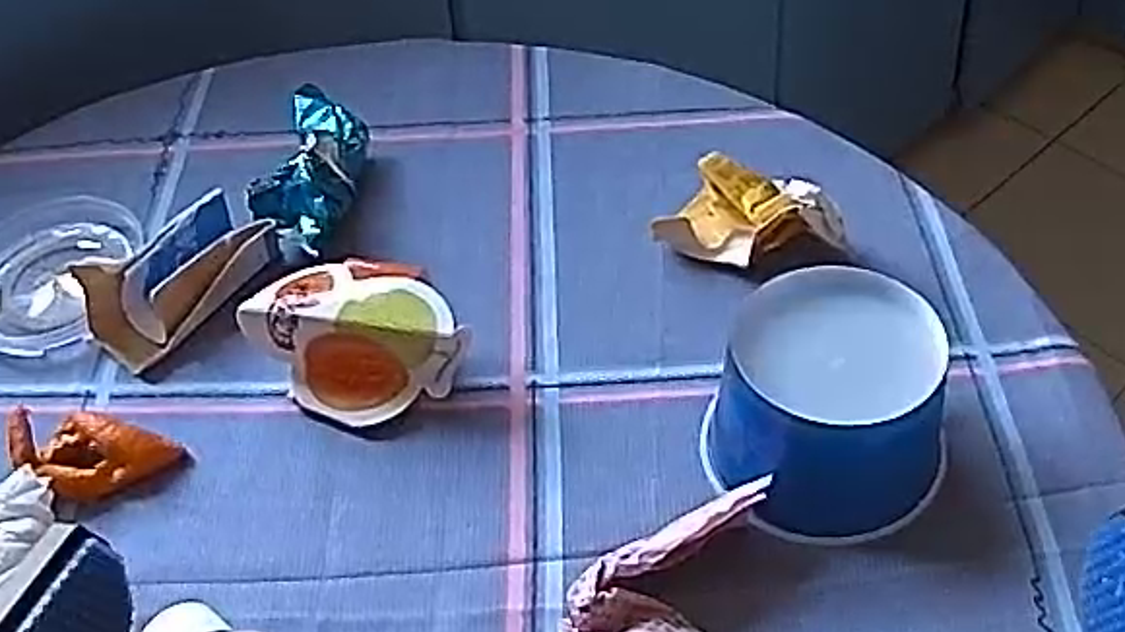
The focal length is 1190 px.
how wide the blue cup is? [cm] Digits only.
7.3
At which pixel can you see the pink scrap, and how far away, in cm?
[606, 623], 33.4 cm
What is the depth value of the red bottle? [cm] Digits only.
Red bottle not visible.
